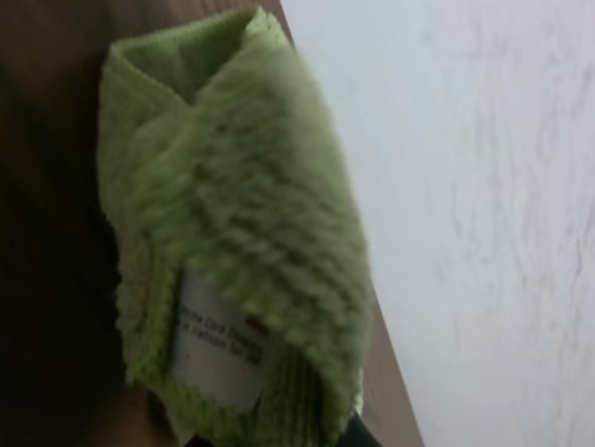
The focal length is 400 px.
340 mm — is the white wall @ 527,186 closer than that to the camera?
Yes.
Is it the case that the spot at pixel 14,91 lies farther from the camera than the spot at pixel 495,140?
No.
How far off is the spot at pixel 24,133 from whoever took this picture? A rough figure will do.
93 mm.
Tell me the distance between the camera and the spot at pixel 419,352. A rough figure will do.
418 mm.
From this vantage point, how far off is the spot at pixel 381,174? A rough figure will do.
288 mm.
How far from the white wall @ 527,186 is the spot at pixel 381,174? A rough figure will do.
92 mm.
